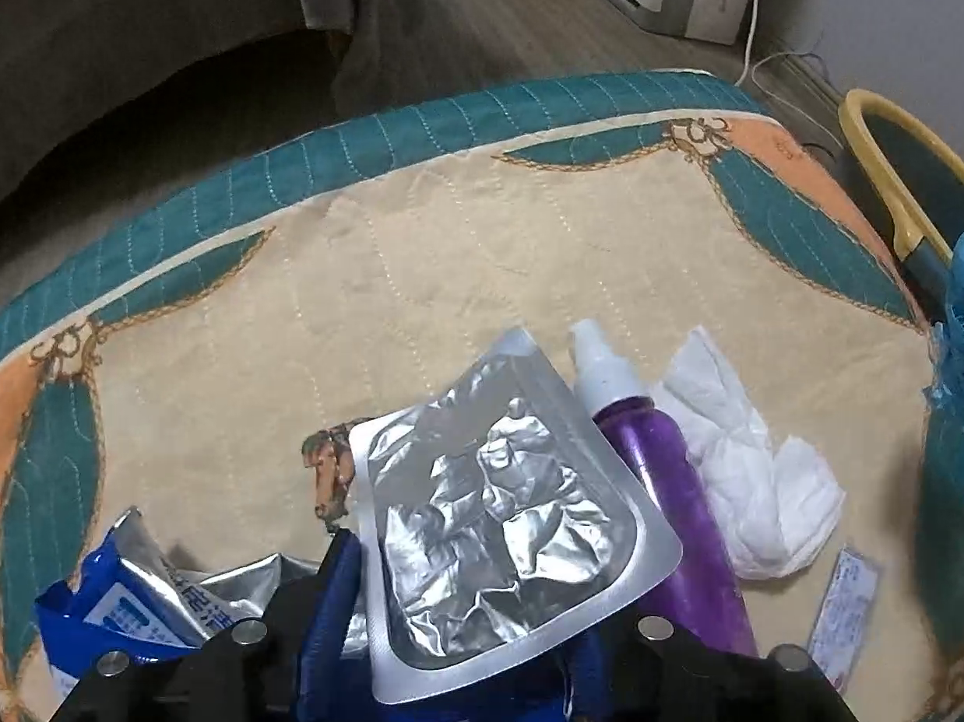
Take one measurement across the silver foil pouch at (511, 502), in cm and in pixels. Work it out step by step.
Actual span ≈ 6.2 cm
Opposite edges: (366, 592), (607, 444)
Span in the image = √((607 − 366)² + (592 − 444)²) = 283 px
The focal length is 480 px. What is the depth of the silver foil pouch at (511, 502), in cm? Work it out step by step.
Distance = focal length × actual span / span in the image = 480 × 6.2 / 283 = 10.5 cm
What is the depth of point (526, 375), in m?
0.112
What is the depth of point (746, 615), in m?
0.103
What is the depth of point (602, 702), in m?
0.065
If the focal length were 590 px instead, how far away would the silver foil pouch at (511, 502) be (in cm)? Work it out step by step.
Distance = focal length × actual span / span in the image = 590 × 6.2 / 283 = 12.9 cm
